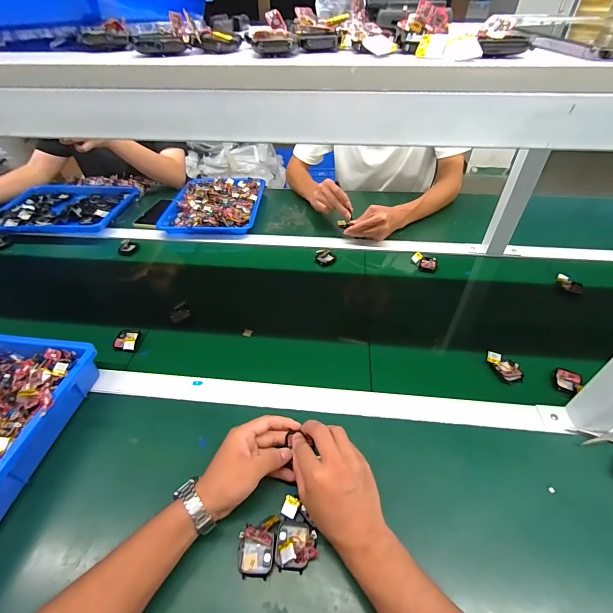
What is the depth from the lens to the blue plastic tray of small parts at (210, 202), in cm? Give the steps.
Edges: (155, 226), (264, 183)
Physical size across the line of sight ≈ 33.6 cm
Size in pixels = √((264 − 155)² + (226 − 183)²) = 117 px
Focal length ≈ 340 px
Distance = focal length × physical size ÷ size in pixels = 340 × 33.6 ÷ 117 = 97.6 cm
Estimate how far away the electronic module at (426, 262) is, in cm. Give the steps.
Edges: (411, 258), (437, 268)
Physical size across the line of sight ≈ 6.4 cm
Size in pixels = √((437 − 411)² + (268 − 258)²) = 28 px
Distance = focal length × physical size ÷ size in pixels = 340 × 6.4 ÷ 28 = 77.7 cm
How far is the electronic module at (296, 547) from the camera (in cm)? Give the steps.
Edges: (300, 522), (300, 573)
Physical size across the line of sight ≈ 5.8 cm
Size in pixels = 573 − 522 = 51 px
Distance = focal length × physical size ÷ size in pixels = 340 × 5.8 ÷ 51 = 38.7 cm
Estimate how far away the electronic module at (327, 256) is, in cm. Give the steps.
Edges: (314, 257), (336, 257)
Physical size across the line of sight ≈ 5.1 cm
Size in pixels = 336 − 314 = 22 px
Distance = focal length × physical size ÷ size in pixels = 340 × 5.1 ÷ 22 = 78.8 cm
